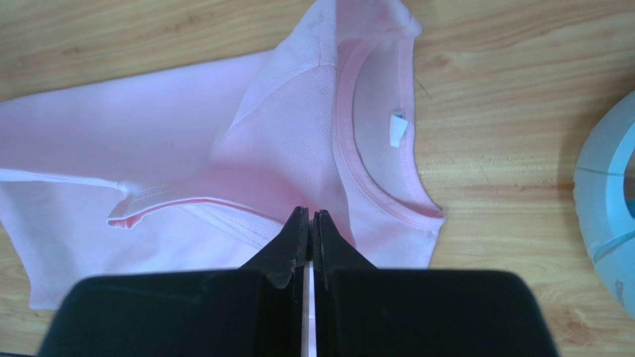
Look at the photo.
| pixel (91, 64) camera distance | 339 mm |
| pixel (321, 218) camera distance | 125 mm |
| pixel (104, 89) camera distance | 344 mm |
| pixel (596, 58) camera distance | 230 mm |
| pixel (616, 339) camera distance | 290 mm |
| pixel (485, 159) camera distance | 270 mm |
